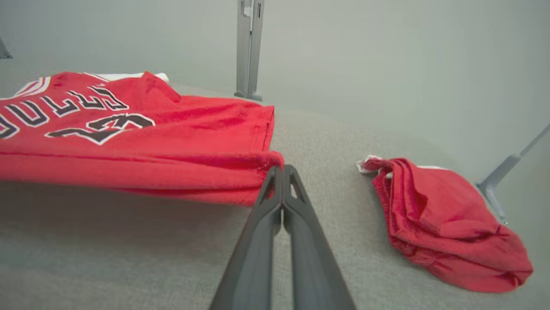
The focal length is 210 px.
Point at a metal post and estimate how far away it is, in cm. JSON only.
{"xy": [248, 48], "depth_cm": 67.6}
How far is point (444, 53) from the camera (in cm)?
58.8
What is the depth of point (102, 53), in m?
0.769
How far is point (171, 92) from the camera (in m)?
0.345
